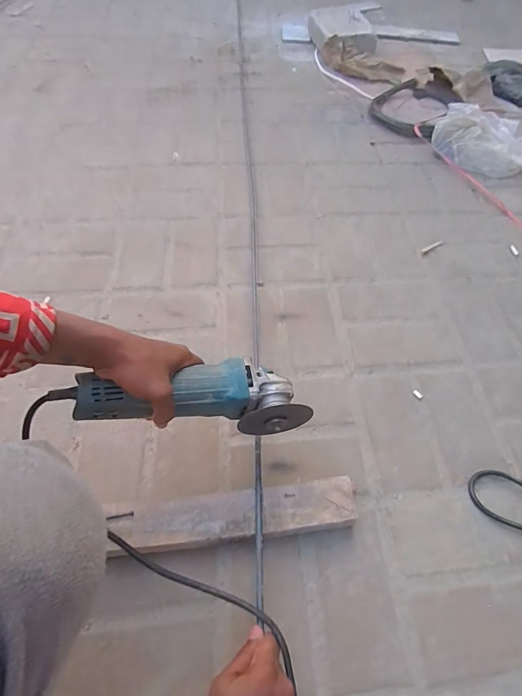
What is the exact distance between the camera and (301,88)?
125.4 cm

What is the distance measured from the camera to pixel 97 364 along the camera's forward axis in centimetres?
43.9

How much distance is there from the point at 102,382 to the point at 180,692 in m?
0.34

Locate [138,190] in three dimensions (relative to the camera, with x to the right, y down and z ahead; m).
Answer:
(-0.279, -0.363, 0.988)

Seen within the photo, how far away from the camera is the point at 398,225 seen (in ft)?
2.92

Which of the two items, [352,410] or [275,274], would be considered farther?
[275,274]

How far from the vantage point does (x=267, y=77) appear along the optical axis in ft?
4.28

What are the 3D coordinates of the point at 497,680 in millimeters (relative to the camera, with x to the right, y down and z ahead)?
(264, 371, 439)

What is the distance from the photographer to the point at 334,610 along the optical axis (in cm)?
48.6

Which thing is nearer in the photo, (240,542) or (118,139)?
(240,542)

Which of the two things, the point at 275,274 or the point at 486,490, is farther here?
the point at 275,274

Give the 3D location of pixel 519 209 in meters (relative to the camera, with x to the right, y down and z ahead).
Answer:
(0.611, -0.325, 0.933)

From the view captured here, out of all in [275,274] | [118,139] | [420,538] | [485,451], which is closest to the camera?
[420,538]

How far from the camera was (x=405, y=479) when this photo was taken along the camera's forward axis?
57.3 centimetres

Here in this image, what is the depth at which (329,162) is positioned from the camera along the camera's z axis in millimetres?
1036

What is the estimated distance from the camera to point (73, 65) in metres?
1.32

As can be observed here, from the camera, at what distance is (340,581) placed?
50.5 cm

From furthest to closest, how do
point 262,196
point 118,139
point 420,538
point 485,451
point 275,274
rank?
point 118,139
point 262,196
point 275,274
point 485,451
point 420,538

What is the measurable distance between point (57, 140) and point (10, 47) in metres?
0.56

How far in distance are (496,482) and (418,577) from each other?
17.9 cm

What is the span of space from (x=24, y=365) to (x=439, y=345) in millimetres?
612

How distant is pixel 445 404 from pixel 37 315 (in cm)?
56.3

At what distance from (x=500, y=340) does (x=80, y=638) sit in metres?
0.75
